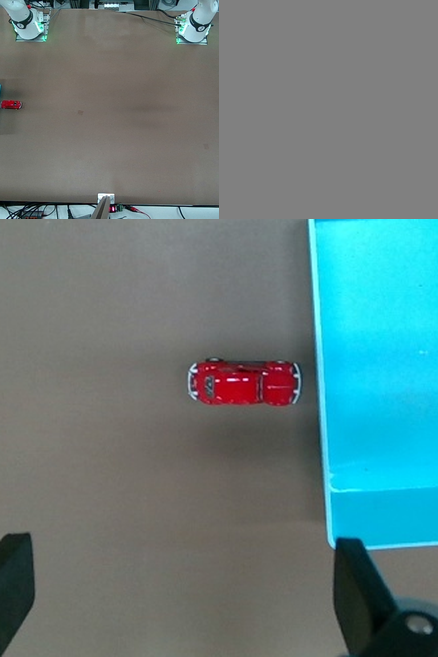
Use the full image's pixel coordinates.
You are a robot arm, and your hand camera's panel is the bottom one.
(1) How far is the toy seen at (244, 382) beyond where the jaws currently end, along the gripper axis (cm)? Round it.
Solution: 35 cm
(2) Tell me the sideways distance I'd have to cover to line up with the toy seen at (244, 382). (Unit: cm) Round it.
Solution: Right by 4 cm
